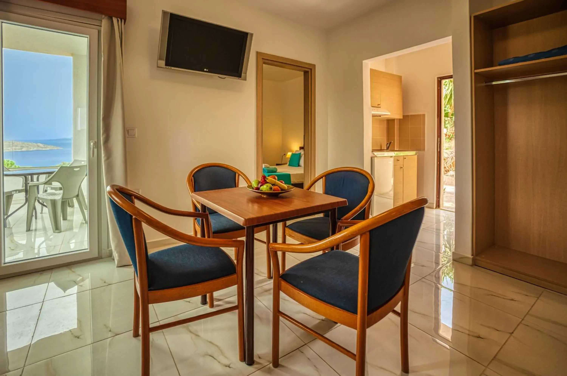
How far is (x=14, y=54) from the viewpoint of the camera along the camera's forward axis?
7.77ft

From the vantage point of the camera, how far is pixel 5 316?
1861mm

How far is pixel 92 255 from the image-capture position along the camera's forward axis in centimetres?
276

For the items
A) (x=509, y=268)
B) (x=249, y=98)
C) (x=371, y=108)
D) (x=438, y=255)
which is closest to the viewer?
(x=509, y=268)

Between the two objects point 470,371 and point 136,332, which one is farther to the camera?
point 136,332

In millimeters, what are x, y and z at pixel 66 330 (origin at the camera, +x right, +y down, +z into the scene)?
(-1254, 822, 1727)

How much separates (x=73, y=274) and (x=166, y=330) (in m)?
1.31

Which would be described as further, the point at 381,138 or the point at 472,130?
the point at 381,138

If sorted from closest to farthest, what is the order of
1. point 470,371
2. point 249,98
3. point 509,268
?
point 470,371
point 509,268
point 249,98

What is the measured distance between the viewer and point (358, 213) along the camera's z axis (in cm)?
204

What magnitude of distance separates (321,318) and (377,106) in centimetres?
360

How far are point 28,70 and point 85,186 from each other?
1028mm

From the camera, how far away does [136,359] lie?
4.87 ft

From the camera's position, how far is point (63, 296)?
2115 millimetres

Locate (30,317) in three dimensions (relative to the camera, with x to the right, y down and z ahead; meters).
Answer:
(-1.57, 0.80, 1.85)

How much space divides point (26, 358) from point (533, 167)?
3681mm

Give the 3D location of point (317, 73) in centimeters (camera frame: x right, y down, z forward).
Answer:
(49, -161, 420)

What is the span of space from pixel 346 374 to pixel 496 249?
7.03ft

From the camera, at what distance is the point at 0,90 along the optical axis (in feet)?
7.54

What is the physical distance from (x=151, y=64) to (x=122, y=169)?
1.08 metres

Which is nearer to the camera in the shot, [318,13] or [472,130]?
[472,130]

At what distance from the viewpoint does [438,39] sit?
3.05 m

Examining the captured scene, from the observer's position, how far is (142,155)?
2.93 metres
